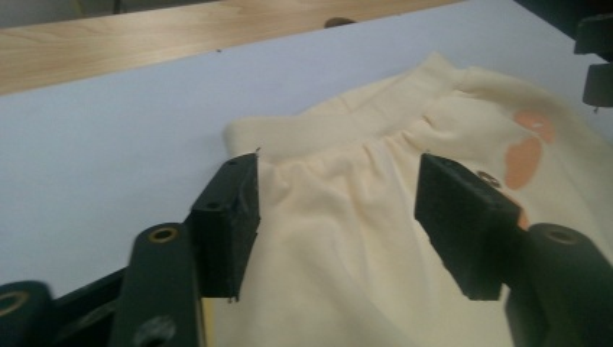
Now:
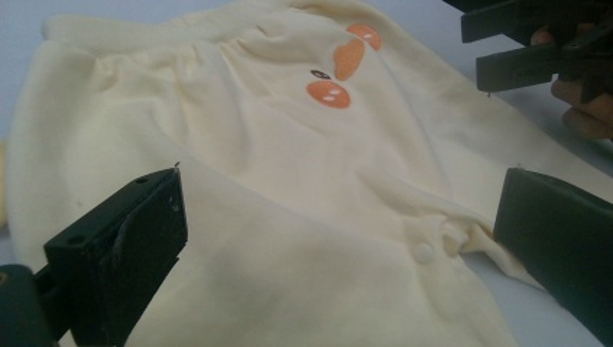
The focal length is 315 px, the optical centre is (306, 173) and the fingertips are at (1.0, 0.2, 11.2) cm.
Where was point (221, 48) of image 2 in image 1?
[387, 143]
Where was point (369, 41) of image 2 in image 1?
[539, 132]
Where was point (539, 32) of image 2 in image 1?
out of view
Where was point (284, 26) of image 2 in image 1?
[454, 120]
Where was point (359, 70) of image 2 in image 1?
[535, 177]
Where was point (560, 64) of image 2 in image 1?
out of view
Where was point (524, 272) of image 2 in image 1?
out of view
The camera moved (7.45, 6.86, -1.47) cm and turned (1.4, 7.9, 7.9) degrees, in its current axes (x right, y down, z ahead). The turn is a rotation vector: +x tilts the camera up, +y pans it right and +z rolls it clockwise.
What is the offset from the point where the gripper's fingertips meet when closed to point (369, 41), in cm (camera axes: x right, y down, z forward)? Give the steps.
Match in image 1: (539, 132)
Lens distortion: small
Corrected for the turn = (539, 132) rotated by (-1.4, -7.9, -7.9) degrees = (471, 117)
Disparity in x = 471 - 369 = 102 px
Pixels from centre = 471 - 306 = 165 px
Depth = (focal length * move right - pixels from centre * move ahead) / disparity = (315 * 7.45 - 165 * (-1.47)) / 102 = (2346.75 - (-242.55)) / 102 = 2589.3 / 102 = 25.4 cm
Right of the camera ≈ 5.1 cm
Down from the camera ≈ -10.8 cm
Offset = (right, down, depth) - fingertips = (5.1, -10.8, 25.4) - (1.0, 0.2, 11.2) = (4.1, -11.0, 14.2) cm
Between the fingers? no
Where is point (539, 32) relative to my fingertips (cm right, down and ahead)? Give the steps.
Match in image 1: out of view, so can't triangulate
Depth ≈ 22.4 cm
Right of the camera ≈ 16.8 cm
Down from the camera ≈ -10.2 cm
Offset = (right, down, depth) - fingertips = (16.8, -10.2, 22.4) - (1.0, 0.2, 11.2) = (15.8, -10.4, 11.2) cm
Between the fingers? no
